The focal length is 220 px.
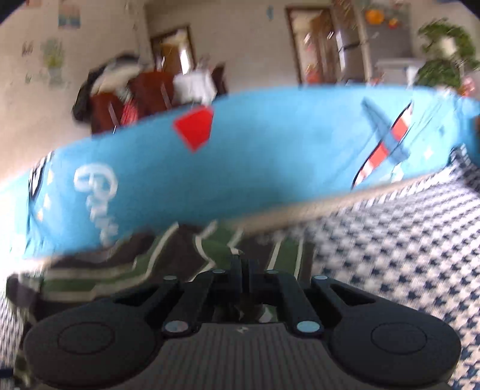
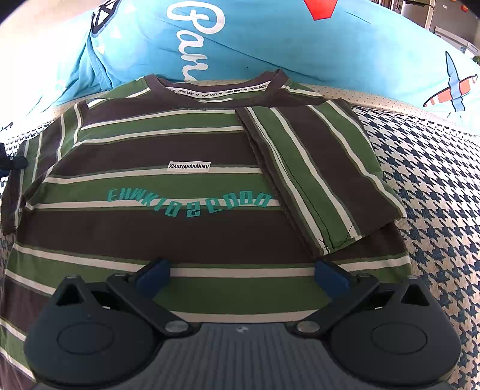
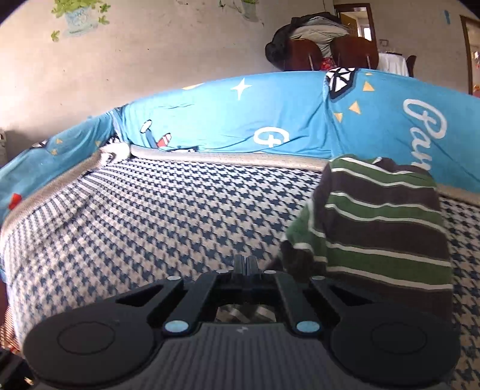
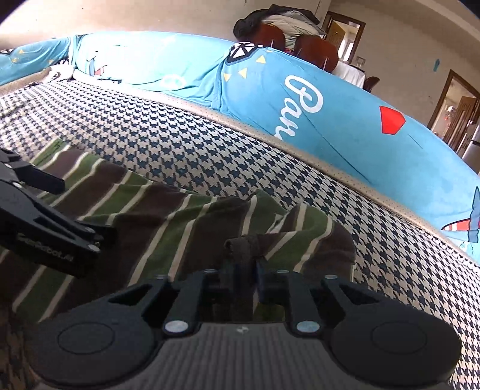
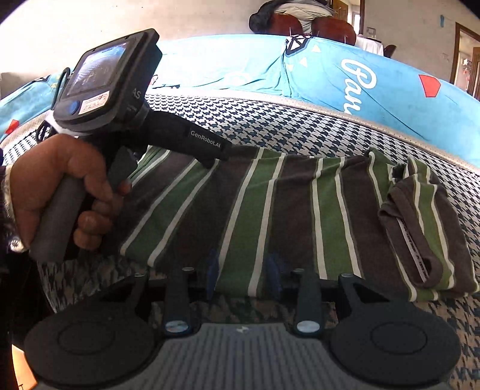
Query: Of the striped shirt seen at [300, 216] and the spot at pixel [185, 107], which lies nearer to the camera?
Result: striped shirt seen at [300, 216]
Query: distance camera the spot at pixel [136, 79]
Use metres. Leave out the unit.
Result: 0.134
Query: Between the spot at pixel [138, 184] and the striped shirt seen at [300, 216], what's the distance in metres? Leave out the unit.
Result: 0.186
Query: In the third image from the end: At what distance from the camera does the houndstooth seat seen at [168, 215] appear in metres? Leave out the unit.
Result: 0.343
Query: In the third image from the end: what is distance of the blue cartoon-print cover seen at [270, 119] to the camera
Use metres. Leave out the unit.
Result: 0.421
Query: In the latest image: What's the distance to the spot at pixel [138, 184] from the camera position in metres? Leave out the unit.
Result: 0.245
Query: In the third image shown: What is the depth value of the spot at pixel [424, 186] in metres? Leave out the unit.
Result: 0.234
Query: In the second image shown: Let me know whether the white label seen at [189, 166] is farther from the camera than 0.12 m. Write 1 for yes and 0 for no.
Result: 1
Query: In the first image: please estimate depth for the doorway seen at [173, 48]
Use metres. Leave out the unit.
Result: 3.311
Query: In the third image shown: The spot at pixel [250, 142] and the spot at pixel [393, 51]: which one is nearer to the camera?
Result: spot at pixel [250, 142]
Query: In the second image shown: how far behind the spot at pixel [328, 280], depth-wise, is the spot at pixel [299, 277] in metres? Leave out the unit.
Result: 0.036
